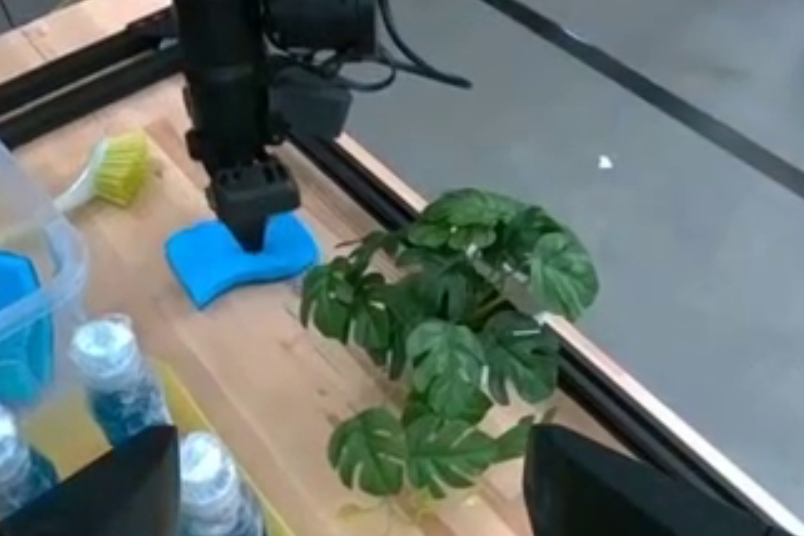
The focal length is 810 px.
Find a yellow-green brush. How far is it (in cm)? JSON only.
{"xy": [118, 156], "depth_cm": 69.7}
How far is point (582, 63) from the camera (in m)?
2.103
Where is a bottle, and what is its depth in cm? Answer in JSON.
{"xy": [8, 469], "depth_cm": 37.0}
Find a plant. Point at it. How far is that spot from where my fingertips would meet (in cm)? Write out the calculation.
Where the fingertips would meet: at (368, 454), depth ≈ 10.9 cm
Plant: at (437, 324), depth ≈ 45.7 cm
Forward = object depth - fingertip depth = 45.7 - 10.9 = 34.8 cm
Right of the fingertips ≈ 7.2 cm
Down from the fingertips ≈ -1.4 cm
Distance = √(forward² + right² + down²) = √(34.8² + 7.2² + (-1.4)²) = 35.6 cm
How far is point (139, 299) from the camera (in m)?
0.621
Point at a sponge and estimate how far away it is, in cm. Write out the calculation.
Pixel: (214, 266)
Opposite edges: (172, 275), (307, 228)
Size in the image = √((307 - 172)² + (275 - 228)²) = 143 px
True size ≈ 10.9 cm
Depth = focal length × true size / size in the image = 810 × 10.9 / 143 = 61.7 cm
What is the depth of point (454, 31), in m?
2.234
